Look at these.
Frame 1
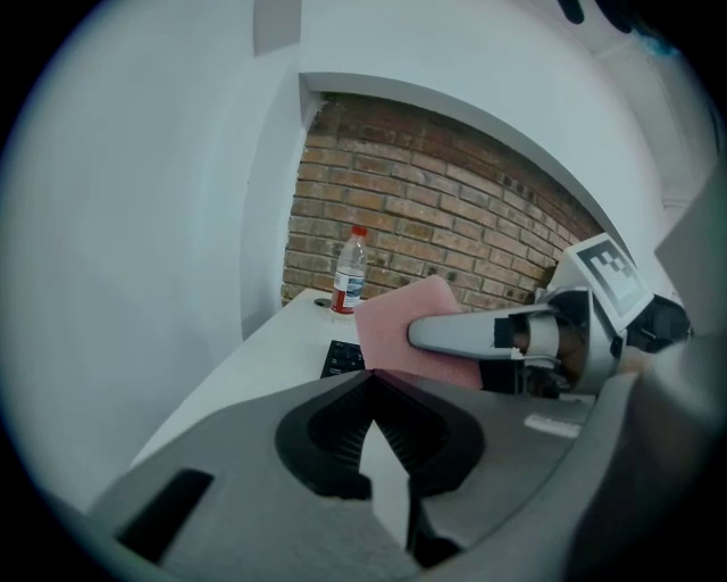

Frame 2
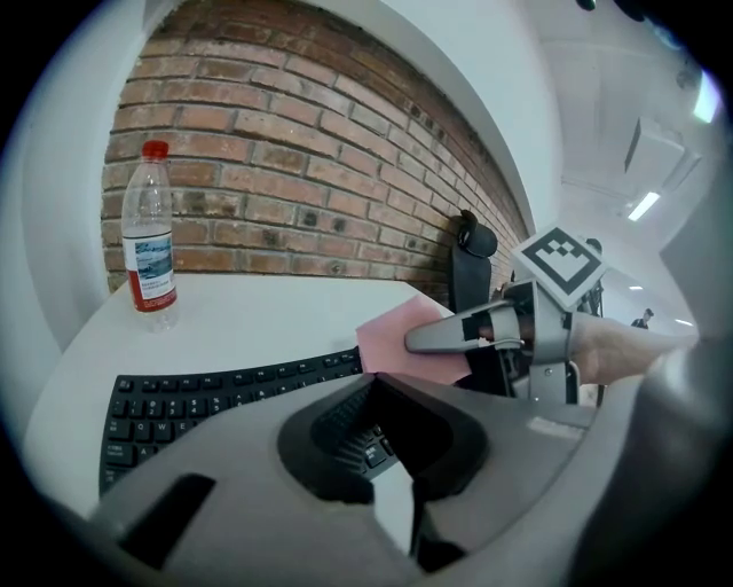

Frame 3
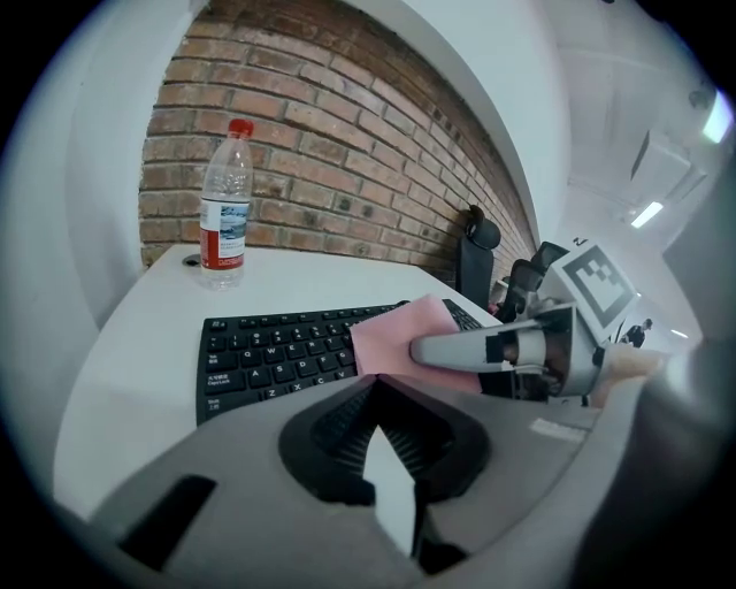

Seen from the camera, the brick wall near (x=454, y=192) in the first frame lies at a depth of 49.8 centimetres.
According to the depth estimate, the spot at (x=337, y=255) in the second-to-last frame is 47.1 centimetres from the camera.
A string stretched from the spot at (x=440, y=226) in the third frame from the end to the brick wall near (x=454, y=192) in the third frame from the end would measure 13.2 centimetres.
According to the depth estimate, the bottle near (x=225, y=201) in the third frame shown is 15.6 centimetres from the camera.
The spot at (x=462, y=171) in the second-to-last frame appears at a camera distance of 58.7 centimetres.
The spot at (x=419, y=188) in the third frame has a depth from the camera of 54.4 centimetres.
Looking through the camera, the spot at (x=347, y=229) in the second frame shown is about 45.3 centimetres away.
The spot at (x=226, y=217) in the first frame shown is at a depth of 30.2 centimetres.
